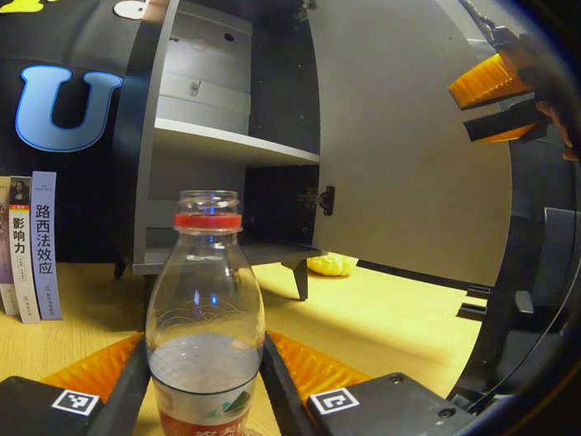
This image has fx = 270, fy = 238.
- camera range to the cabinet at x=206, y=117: 0.62 metres.
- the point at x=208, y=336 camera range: 0.10 metres.
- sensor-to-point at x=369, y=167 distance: 0.46 metres.
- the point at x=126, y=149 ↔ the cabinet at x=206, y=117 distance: 0.36 metres.
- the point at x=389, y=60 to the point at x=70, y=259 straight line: 0.92 metres.
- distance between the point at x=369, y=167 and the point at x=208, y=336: 0.43 metres.
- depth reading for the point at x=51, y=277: 0.25 metres.
